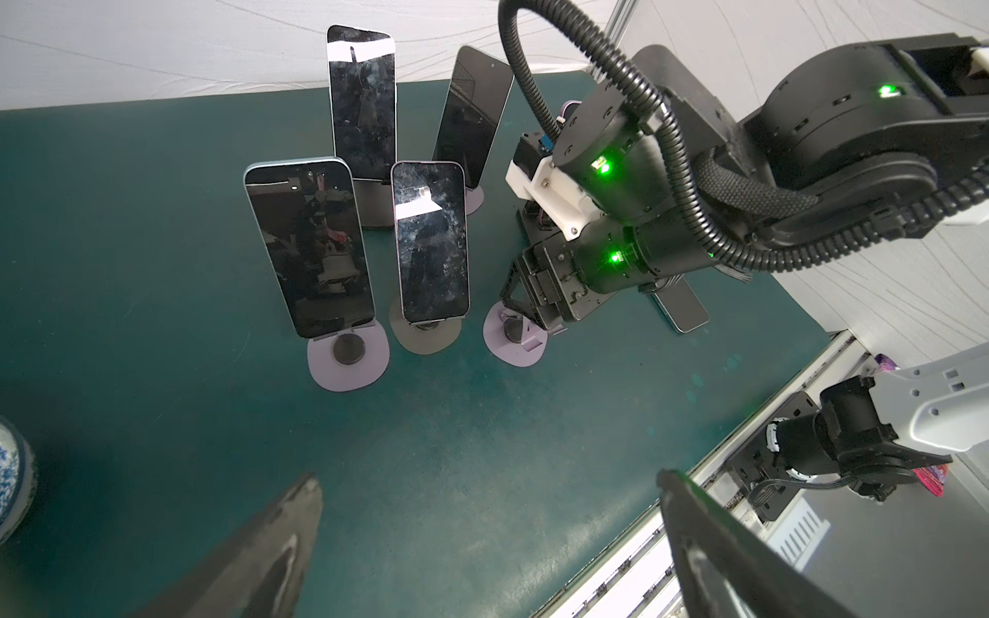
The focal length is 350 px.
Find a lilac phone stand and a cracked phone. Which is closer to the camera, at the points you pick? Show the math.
Lilac phone stand: at (348, 357), depth ≈ 37.5 cm
Cracked phone: at (427, 183), depth ≈ 33.3 cm
Depths: 33.3 < 37.5
Closer to the camera: cracked phone
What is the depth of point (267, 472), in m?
0.315
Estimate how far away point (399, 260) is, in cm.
33.5
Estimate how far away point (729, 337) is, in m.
0.532
